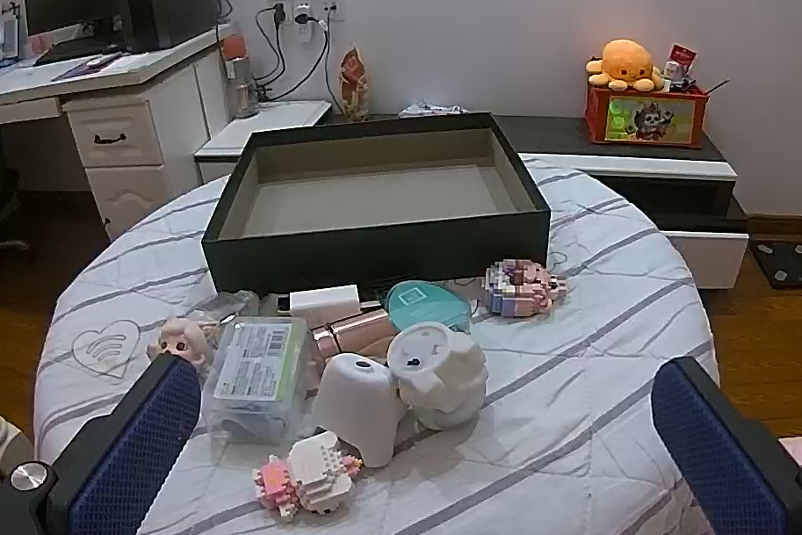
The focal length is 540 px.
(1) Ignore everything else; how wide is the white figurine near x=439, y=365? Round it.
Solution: 2 inches
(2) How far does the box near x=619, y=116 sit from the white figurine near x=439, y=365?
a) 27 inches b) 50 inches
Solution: b)
